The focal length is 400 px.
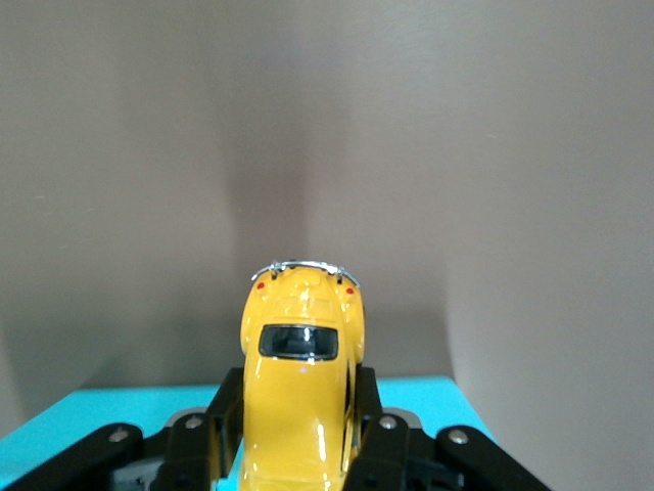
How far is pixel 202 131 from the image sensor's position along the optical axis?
26.9 centimetres

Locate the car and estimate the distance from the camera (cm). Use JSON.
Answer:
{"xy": [299, 390], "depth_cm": 12.7}

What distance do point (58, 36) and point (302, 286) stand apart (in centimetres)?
25.7

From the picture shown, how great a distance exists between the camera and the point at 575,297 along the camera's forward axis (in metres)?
0.284

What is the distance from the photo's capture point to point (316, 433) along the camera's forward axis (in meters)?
0.127

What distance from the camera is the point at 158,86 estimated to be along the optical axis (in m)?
0.264

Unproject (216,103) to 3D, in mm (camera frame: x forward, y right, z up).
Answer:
(265, -76, 96)

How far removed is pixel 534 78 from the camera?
25.5 centimetres

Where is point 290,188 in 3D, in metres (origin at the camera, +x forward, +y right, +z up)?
(0.275, -0.027, 0.041)

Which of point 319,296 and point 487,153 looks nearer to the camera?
point 319,296

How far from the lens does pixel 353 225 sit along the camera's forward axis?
0.279m

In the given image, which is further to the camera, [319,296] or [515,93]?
[515,93]

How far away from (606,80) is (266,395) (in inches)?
11.16

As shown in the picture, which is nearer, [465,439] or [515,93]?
[465,439]

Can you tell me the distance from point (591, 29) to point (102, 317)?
393mm

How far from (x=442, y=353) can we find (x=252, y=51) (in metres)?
0.251

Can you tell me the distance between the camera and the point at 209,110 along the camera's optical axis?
0.266 metres

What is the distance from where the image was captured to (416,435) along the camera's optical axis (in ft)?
0.386
